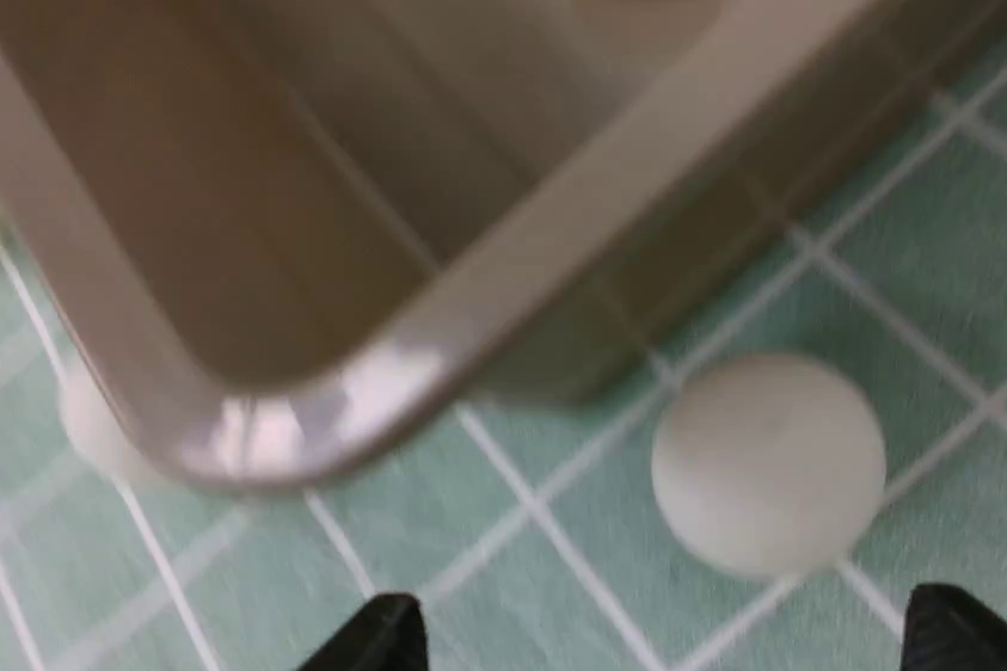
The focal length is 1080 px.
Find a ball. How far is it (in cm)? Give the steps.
Pixel: (768, 465)
Endpoints: (650, 466), (886, 466)
Apparent span = 886 - 650 = 236 px
True span: about 4.1 cm
Distance from the camera = focal length * true span / apparent span = 1080 * 4.1 / 236 = 18.8 cm
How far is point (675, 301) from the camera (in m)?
0.195
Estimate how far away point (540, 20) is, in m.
0.235
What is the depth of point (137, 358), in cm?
13.1
